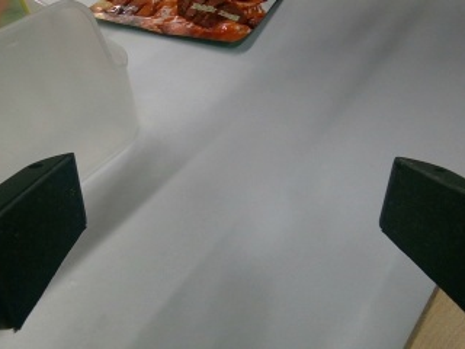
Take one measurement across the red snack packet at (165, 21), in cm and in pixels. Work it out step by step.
True span ~ 13.5 cm
Opposite edges: (108, 21), (260, 21)
Span in pixels = 260 - 108 = 152 px
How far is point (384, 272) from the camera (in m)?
0.14
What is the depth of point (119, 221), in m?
0.17
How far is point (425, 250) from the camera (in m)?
0.08
